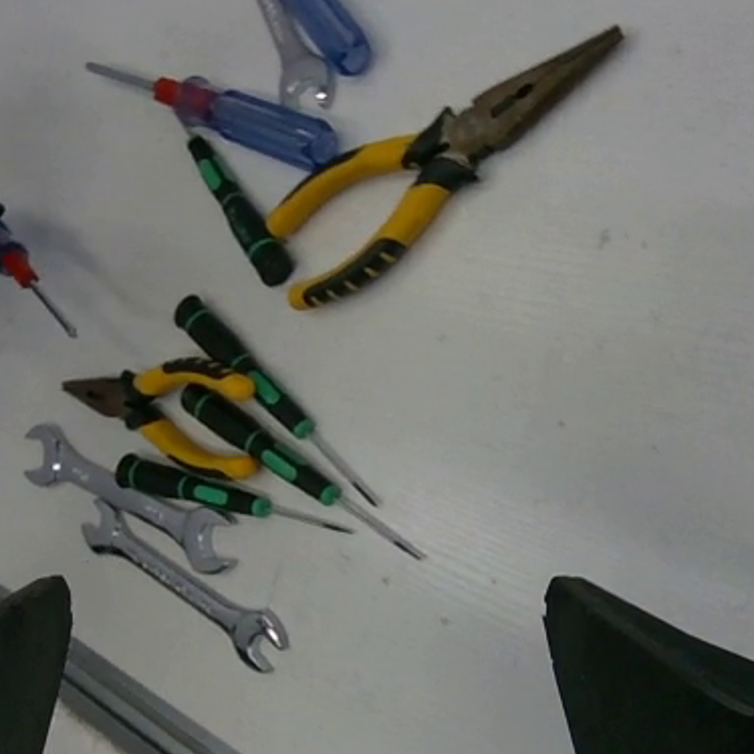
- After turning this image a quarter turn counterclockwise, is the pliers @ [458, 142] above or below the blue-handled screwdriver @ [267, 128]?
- Above
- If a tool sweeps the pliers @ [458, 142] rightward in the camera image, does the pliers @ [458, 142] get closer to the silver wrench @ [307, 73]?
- No
